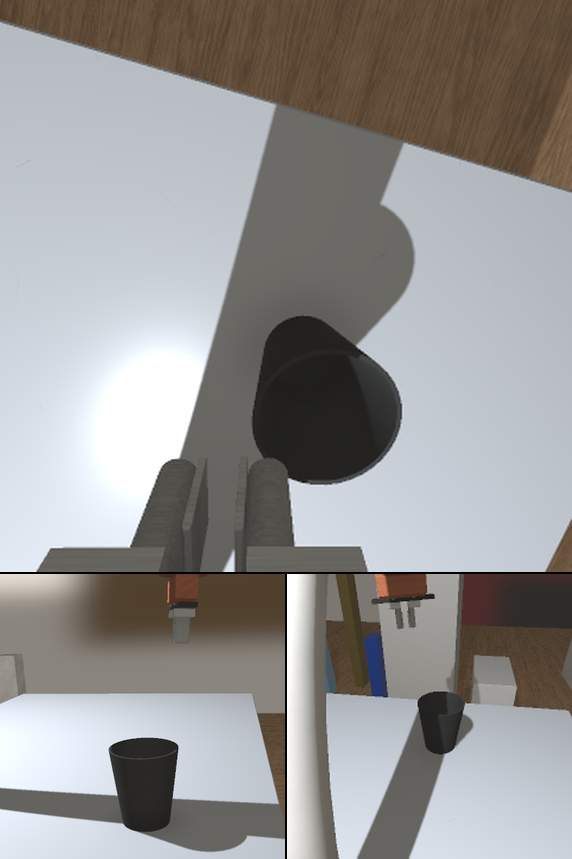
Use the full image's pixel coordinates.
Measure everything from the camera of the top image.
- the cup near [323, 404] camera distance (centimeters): 33
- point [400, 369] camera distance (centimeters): 37
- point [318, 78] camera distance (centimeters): 117
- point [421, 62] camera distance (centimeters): 119
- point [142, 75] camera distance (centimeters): 29
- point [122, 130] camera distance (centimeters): 30
